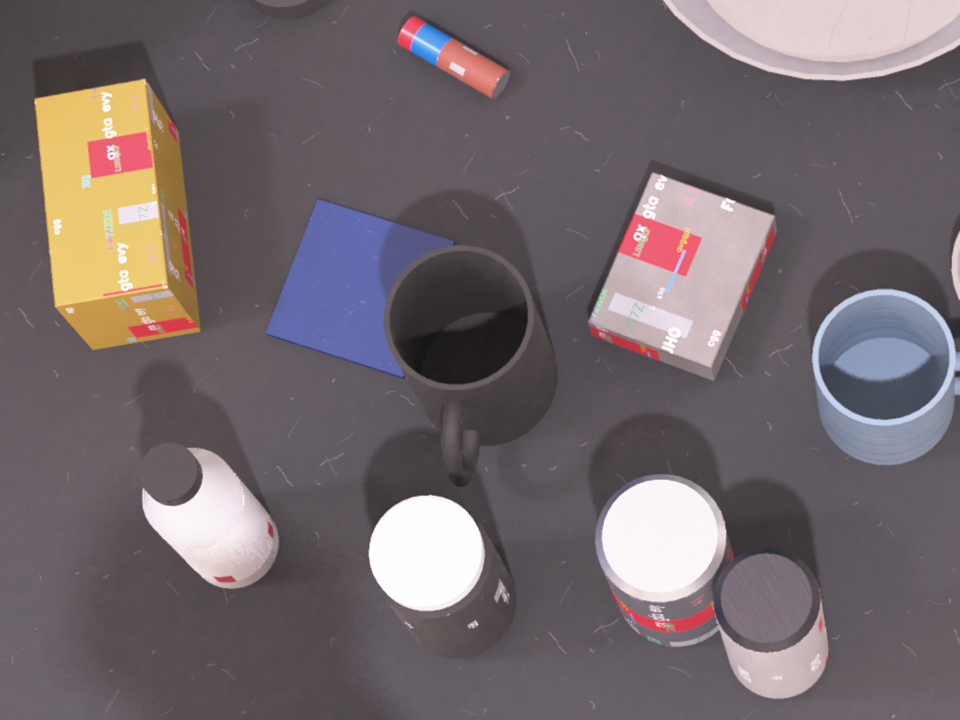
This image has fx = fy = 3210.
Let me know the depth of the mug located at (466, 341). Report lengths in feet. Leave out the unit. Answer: 5.8
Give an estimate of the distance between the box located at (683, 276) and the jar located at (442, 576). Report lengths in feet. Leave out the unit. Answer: 0.8
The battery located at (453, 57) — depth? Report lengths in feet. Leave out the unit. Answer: 5.9
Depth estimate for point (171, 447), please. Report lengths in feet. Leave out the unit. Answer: 5.3
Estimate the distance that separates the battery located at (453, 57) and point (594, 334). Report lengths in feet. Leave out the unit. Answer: 0.6
